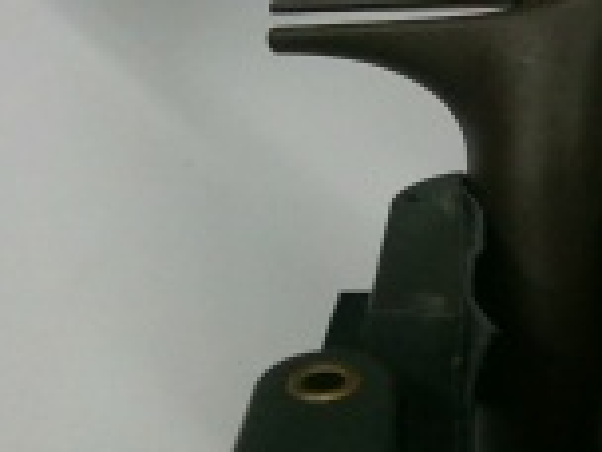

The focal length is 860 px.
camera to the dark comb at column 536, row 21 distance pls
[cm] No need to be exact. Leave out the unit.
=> 8
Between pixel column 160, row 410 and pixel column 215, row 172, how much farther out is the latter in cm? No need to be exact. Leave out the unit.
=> 3
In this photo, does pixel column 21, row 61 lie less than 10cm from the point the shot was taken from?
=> no
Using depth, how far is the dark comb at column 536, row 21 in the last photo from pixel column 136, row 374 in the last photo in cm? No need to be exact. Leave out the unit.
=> 15
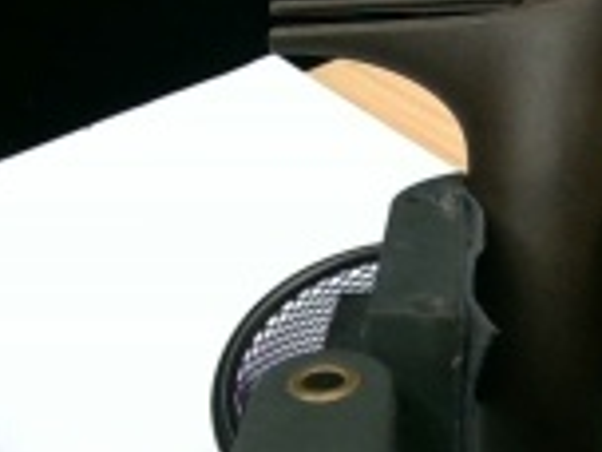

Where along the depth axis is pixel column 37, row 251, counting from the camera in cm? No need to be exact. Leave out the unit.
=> 42
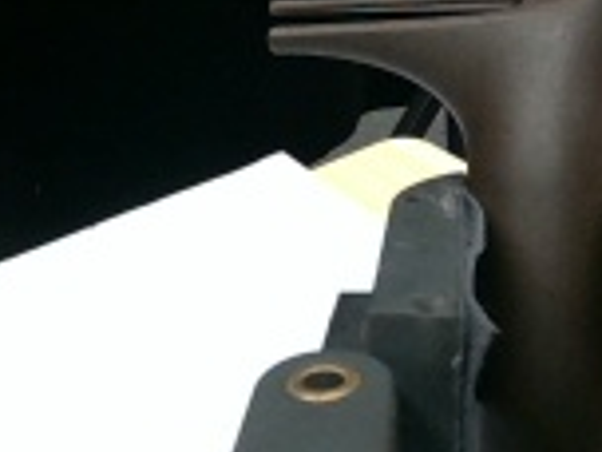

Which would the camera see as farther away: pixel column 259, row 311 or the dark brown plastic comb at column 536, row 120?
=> pixel column 259, row 311
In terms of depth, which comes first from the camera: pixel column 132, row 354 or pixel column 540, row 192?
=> pixel column 540, row 192
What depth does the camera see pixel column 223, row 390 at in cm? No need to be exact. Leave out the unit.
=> 38
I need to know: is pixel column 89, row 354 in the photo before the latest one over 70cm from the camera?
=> no
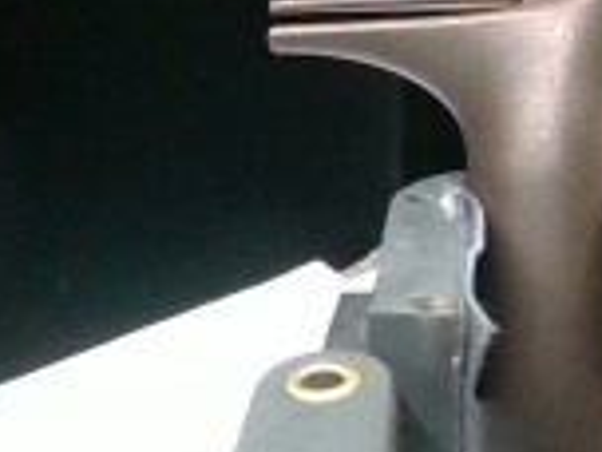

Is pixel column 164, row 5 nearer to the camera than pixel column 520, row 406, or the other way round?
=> pixel column 520, row 406
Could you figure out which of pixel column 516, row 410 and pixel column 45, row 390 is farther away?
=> pixel column 45, row 390
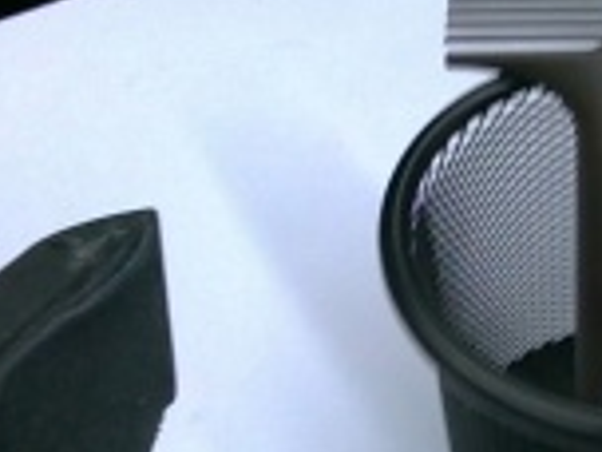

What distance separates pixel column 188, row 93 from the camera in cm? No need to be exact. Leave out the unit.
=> 36
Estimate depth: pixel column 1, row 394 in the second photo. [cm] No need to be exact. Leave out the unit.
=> 36
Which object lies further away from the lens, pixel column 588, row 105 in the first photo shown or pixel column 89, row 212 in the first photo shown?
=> pixel column 89, row 212 in the first photo shown
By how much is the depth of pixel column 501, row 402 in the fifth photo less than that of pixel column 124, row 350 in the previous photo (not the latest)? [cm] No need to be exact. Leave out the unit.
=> 33
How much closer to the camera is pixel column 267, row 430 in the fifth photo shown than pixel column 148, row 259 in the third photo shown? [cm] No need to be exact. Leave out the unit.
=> 23
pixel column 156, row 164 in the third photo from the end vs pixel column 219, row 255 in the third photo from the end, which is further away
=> pixel column 156, row 164 in the third photo from the end
